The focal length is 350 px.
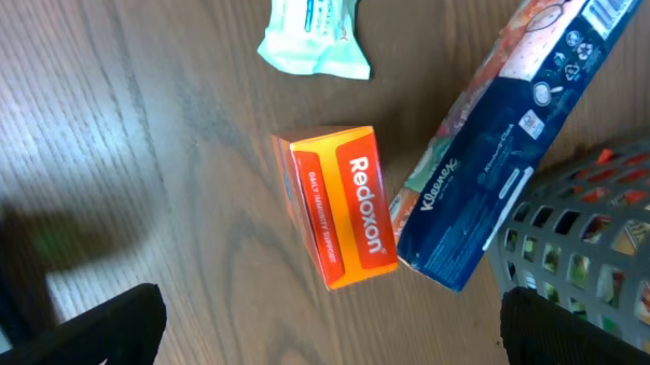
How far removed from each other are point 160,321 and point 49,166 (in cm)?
22.7

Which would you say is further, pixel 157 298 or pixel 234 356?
pixel 234 356

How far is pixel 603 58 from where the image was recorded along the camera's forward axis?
255 millimetres

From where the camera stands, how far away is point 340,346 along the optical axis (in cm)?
32.7

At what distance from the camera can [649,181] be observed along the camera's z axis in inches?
8.74

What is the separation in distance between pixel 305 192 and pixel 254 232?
156 millimetres

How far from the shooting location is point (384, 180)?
310 mm

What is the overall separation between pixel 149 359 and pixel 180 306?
0.221 meters

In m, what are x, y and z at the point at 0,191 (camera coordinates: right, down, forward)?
(-0.231, 0.006, 0.251)

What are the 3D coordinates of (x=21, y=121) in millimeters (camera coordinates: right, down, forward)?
(-213, -43, 246)

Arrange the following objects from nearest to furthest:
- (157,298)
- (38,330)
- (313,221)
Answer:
(157,298) → (313,221) → (38,330)

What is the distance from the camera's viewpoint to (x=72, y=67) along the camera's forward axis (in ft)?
0.813

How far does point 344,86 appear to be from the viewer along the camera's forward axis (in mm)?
289

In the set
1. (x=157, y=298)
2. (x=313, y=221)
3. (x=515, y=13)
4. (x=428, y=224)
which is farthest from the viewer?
(x=515, y=13)

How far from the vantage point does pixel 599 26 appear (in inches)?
9.75

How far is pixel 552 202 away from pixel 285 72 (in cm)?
22.9

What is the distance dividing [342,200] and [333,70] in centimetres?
14.3

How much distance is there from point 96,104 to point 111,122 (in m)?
0.015

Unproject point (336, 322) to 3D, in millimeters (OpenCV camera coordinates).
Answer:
(11, 129, 322)

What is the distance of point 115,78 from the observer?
25.4cm

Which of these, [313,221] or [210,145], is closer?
[313,221]

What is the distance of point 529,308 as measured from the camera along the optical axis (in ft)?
0.265

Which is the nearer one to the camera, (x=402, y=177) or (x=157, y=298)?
(x=157, y=298)
